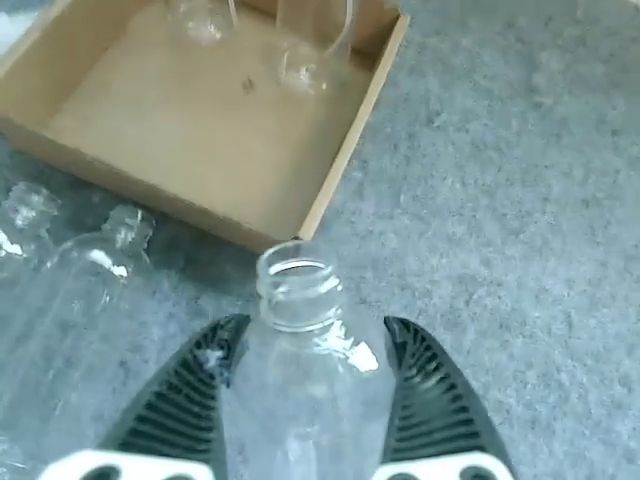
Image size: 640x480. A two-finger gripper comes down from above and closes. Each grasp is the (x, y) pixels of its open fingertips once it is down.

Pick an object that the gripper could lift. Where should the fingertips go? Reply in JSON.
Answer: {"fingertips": [[67, 225], [187, 275]]}

